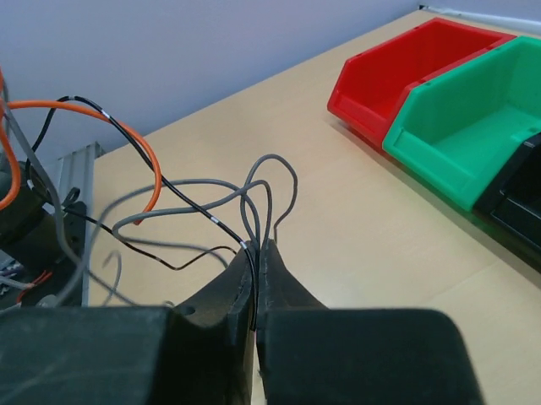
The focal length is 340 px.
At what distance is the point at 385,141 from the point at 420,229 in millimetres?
103

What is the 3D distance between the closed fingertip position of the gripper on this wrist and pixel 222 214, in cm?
25.9

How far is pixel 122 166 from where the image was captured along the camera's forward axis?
1.812 feet

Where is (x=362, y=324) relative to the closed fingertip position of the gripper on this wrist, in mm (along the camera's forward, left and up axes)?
(-117, -14, 8)

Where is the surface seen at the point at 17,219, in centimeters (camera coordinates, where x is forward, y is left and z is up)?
(34.6, 26.7, -1.6)

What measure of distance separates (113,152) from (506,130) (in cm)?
59.4

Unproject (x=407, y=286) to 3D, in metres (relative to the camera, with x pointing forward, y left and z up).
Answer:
(0.277, -0.113, -0.068)

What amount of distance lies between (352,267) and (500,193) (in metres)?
0.132

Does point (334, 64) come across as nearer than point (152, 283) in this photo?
No

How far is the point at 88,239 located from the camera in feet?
1.439

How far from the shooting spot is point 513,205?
0.830 feet

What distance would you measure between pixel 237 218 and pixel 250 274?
28.9 cm

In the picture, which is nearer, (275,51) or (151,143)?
(151,143)

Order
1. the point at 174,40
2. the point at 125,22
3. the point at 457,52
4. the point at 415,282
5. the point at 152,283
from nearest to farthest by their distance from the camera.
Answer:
1. the point at 415,282
2. the point at 152,283
3. the point at 457,52
4. the point at 125,22
5. the point at 174,40

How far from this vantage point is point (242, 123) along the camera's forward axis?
53.9 centimetres

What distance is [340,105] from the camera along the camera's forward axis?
0.428 metres

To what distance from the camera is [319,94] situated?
537 millimetres

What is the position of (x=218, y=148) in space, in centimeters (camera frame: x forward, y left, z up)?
(50.7, 8.1, 8.6)

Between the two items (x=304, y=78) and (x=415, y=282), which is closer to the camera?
(x=415, y=282)

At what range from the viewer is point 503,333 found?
0.767 feet

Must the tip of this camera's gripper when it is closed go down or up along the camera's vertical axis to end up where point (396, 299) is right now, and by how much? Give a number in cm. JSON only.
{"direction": "down", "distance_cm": 5.8}

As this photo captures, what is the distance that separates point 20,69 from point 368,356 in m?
0.695

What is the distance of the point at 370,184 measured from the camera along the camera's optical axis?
1.209 ft

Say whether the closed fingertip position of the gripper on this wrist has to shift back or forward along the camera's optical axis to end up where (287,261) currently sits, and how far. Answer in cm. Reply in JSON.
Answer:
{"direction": "forward", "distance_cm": 17.9}

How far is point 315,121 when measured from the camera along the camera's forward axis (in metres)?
0.484

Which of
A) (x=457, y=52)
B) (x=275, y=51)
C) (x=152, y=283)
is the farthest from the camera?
(x=275, y=51)

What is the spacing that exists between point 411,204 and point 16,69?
62.7 centimetres
